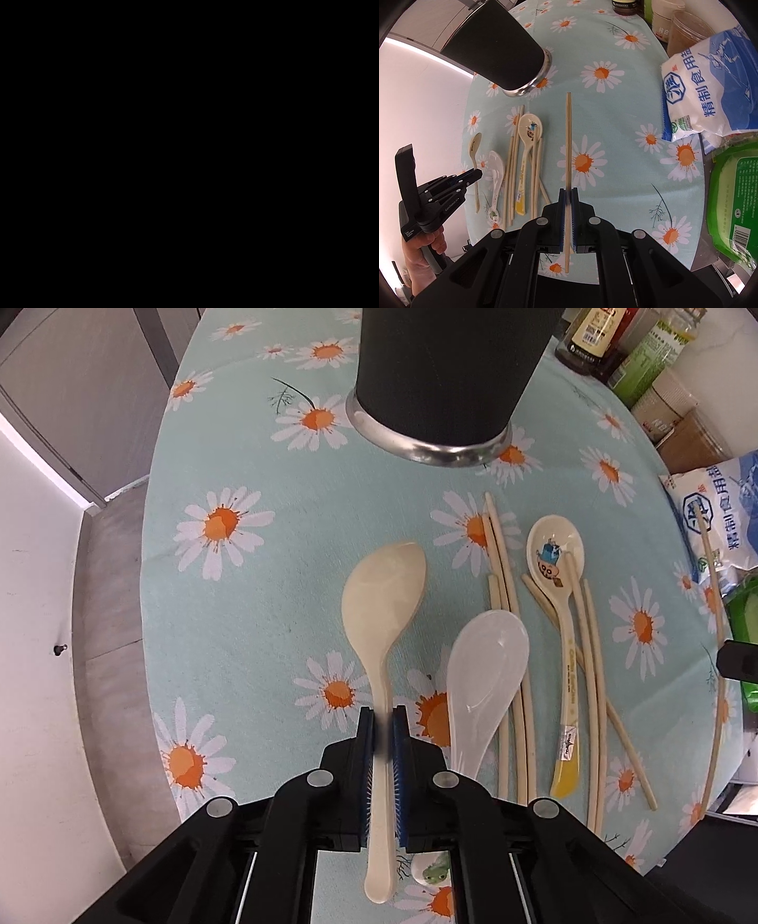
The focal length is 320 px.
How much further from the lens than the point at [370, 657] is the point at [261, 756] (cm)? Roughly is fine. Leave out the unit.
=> 2
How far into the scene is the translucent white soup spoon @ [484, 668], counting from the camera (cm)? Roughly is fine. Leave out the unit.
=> 13
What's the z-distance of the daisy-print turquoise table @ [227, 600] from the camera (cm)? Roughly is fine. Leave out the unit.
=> 16
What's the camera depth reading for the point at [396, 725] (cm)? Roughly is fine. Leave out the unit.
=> 11
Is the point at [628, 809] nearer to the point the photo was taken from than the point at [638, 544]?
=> yes
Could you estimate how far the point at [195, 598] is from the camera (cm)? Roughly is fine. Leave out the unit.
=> 15
